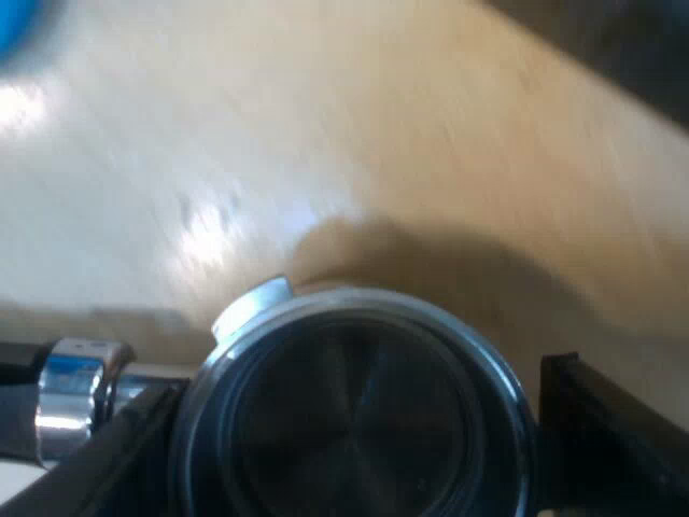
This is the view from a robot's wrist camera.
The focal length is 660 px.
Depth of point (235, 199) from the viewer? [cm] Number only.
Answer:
14
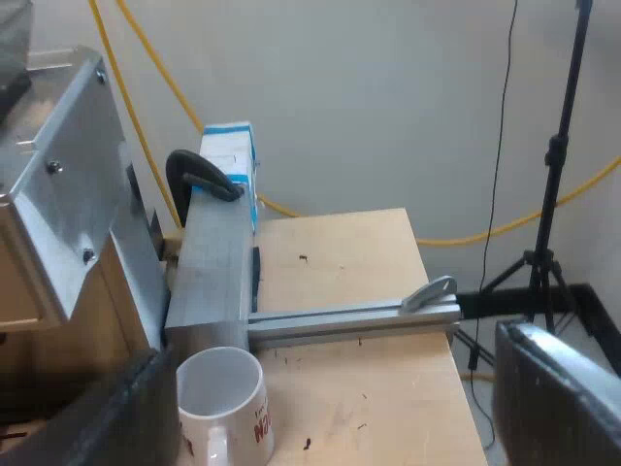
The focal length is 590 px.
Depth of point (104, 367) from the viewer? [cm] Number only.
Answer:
57
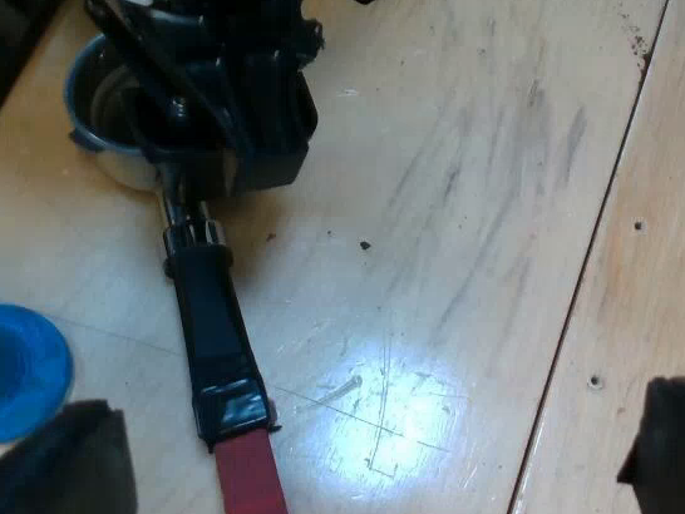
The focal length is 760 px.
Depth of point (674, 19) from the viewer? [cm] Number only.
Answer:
35
